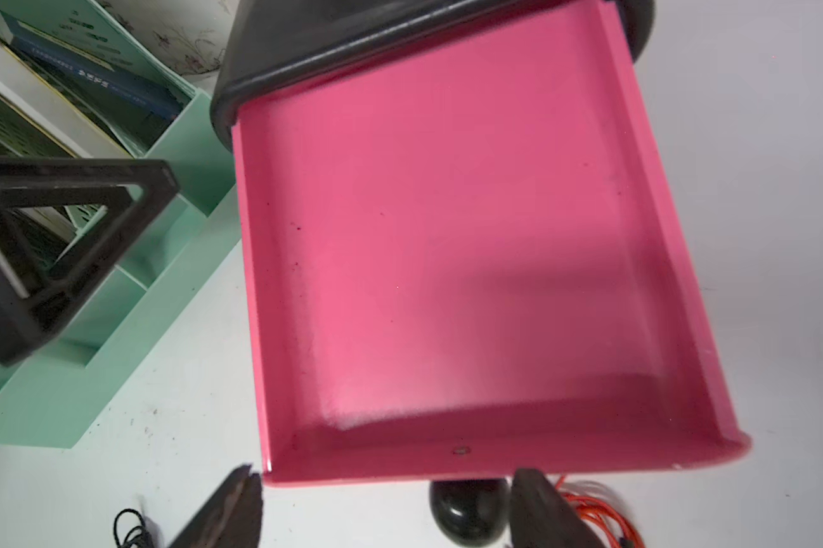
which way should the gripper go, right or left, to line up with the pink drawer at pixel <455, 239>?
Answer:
right
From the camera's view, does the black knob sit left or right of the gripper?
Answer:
right
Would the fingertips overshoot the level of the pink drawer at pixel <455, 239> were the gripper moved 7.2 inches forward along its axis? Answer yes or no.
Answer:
yes
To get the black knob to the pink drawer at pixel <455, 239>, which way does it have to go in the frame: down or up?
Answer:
up
